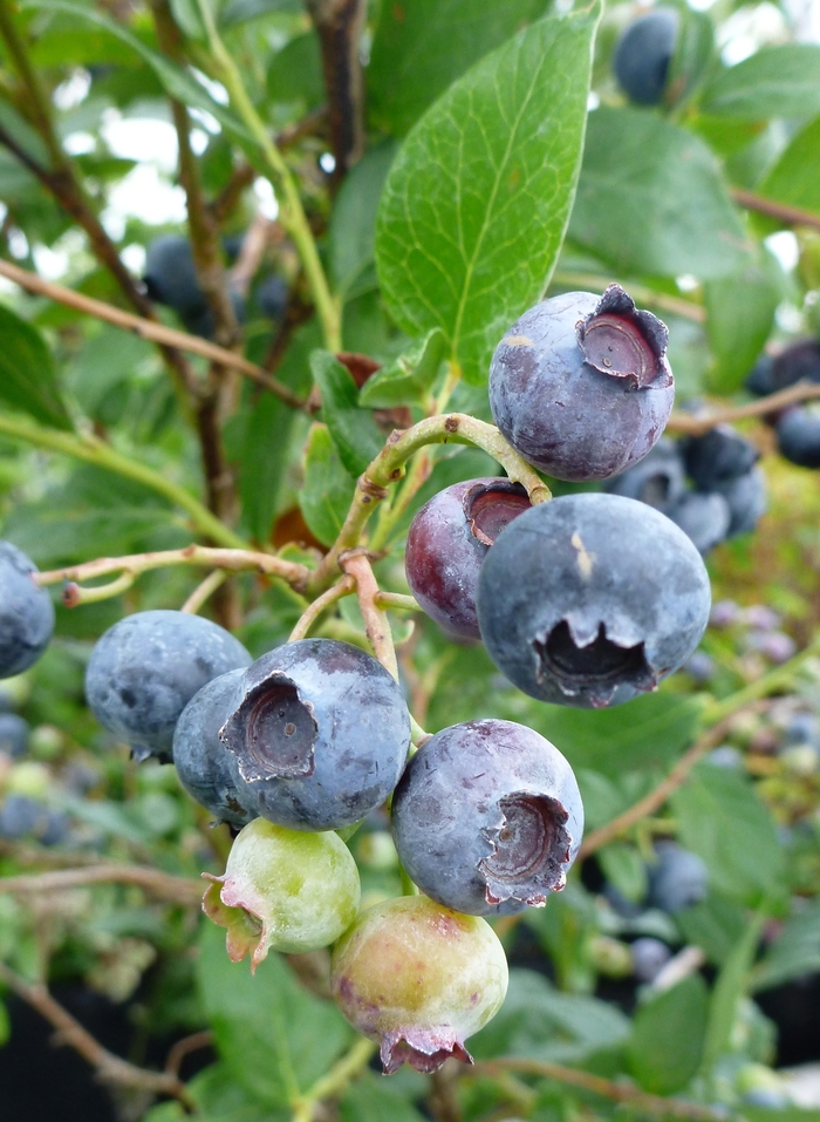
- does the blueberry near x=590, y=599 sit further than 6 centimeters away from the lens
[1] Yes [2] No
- 1
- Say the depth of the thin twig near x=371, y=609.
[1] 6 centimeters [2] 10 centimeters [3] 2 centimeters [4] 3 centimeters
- 2
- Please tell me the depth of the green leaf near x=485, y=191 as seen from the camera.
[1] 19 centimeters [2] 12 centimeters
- 2
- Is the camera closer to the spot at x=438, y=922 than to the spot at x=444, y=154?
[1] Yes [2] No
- 1
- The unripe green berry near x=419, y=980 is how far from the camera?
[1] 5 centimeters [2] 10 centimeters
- 2
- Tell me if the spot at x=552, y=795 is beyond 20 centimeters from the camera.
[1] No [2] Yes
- 1
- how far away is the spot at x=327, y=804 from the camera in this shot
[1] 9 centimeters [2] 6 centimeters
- 1
